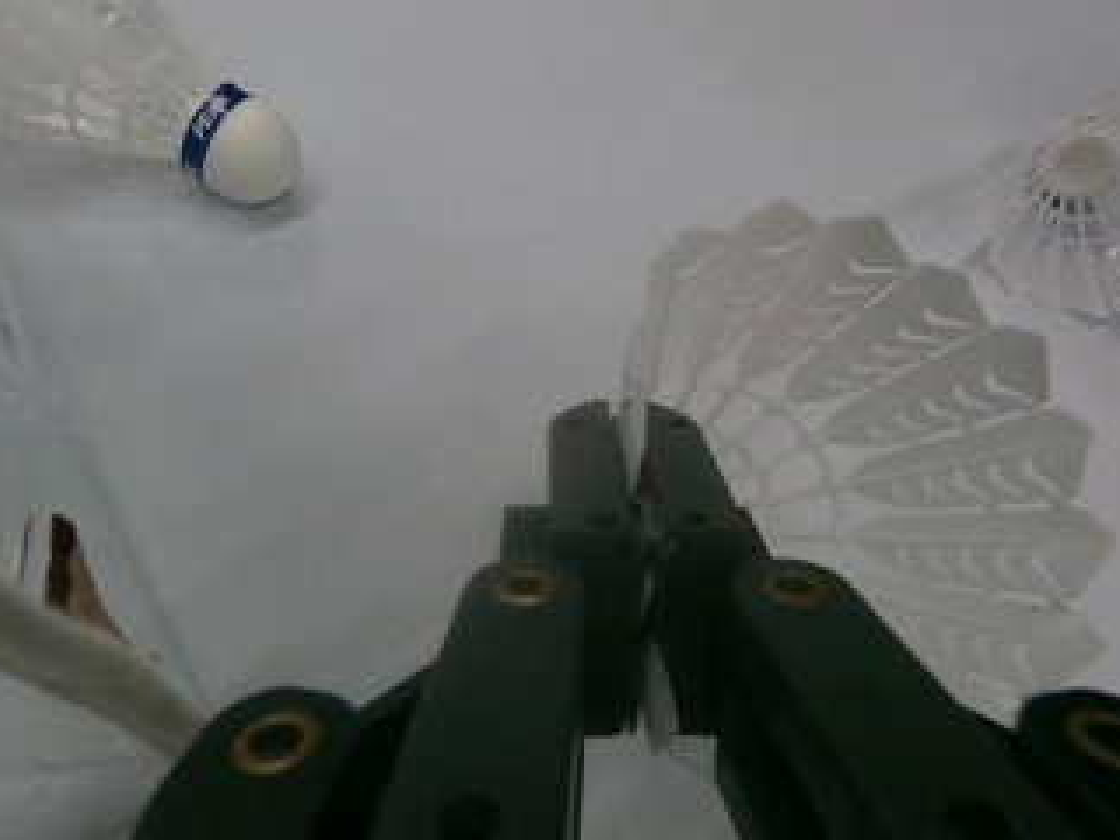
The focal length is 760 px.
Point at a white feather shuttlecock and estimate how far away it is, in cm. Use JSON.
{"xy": [901, 453], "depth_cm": 15.1}
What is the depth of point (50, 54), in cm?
17.1
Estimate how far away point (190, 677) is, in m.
0.13
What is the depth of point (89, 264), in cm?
18.3
